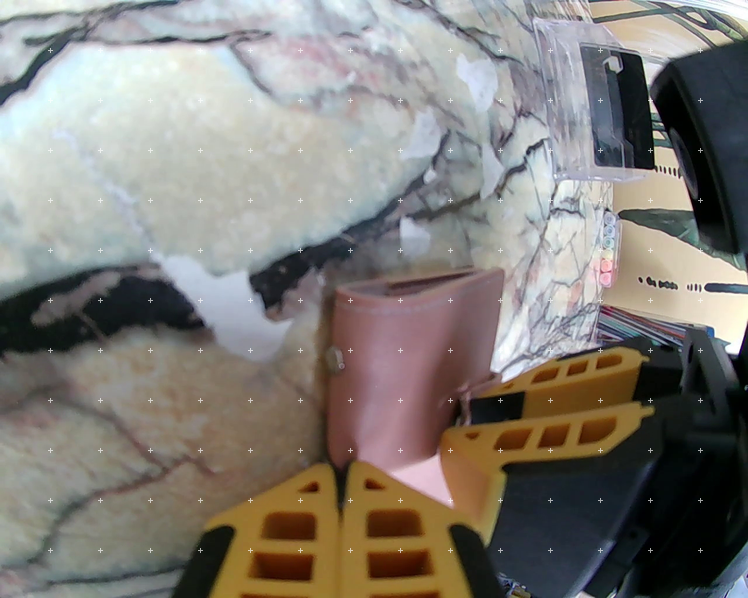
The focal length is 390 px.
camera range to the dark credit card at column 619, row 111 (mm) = 183
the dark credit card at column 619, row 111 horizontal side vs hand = right
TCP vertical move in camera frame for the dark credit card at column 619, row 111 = up
